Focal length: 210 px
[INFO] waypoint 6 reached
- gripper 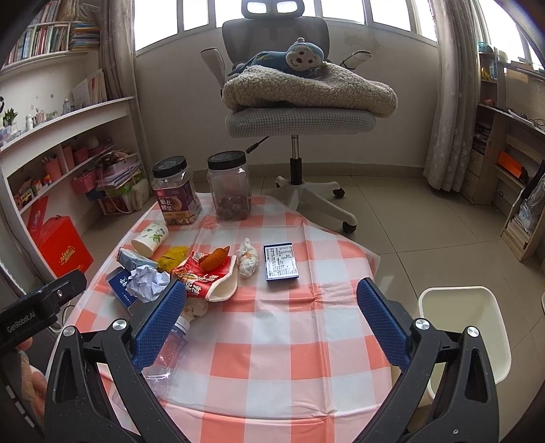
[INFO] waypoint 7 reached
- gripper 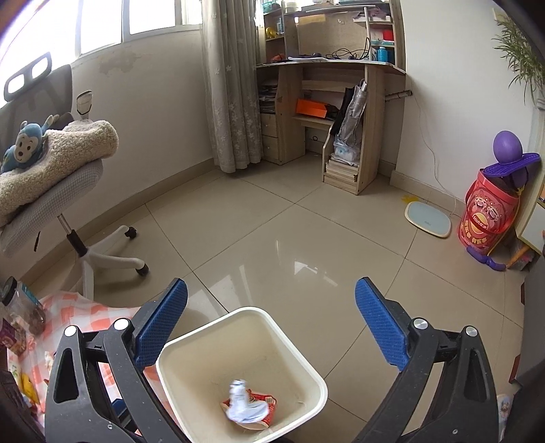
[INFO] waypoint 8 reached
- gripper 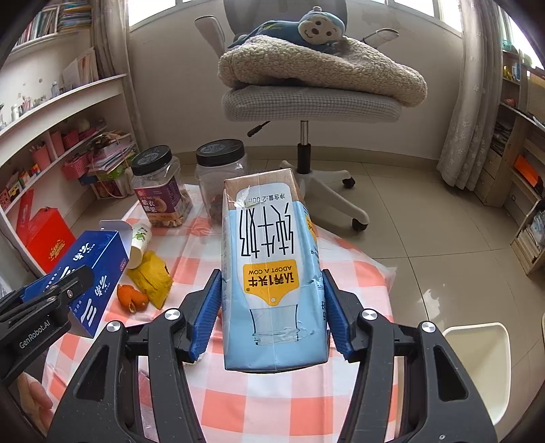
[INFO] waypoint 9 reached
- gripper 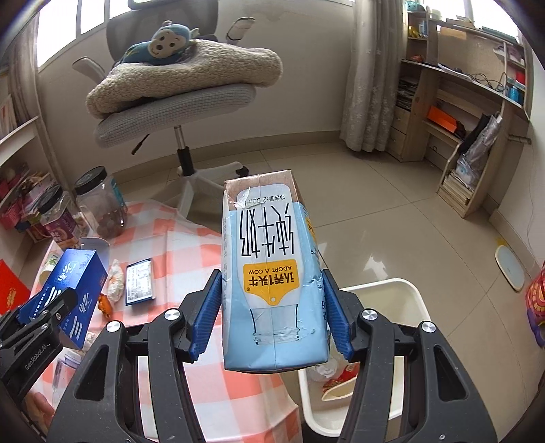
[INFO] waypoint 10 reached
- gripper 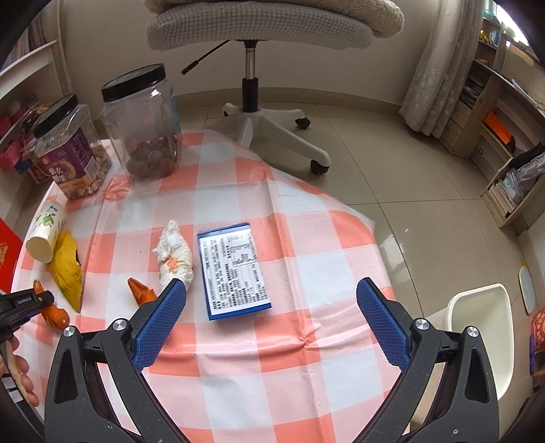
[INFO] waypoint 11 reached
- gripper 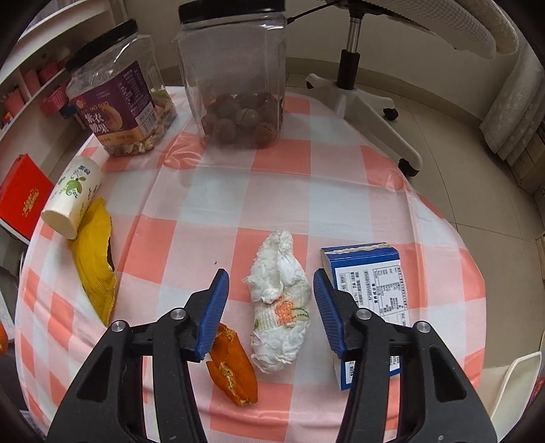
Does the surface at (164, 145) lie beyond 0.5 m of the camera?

no

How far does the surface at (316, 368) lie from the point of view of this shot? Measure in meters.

about 0.117 m

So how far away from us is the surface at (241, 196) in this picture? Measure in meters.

about 0.181 m

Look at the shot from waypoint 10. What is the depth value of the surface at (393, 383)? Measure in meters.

about 0.138 m

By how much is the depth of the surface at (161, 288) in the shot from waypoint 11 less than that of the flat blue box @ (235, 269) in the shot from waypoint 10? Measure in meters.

0.046 m

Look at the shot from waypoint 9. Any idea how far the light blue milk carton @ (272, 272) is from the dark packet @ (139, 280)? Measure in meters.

about 0.320 m

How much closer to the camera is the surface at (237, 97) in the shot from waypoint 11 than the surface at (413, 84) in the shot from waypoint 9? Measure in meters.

0.735 m

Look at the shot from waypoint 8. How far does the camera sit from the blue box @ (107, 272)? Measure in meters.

about 0.144 m

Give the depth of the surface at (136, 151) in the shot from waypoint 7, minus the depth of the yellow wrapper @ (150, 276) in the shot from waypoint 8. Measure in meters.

0.717 m

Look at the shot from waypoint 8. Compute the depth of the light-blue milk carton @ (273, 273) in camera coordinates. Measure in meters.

about 0.102 m

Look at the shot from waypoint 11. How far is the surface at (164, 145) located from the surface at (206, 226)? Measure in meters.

about 0.133 m

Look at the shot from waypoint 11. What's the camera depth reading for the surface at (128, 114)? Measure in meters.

about 0.162 m

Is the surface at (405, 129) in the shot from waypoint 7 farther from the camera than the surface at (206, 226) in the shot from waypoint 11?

yes

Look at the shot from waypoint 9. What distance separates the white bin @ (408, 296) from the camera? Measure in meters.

about 0.296 m

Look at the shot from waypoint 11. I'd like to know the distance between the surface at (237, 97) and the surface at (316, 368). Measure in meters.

about 0.228 m

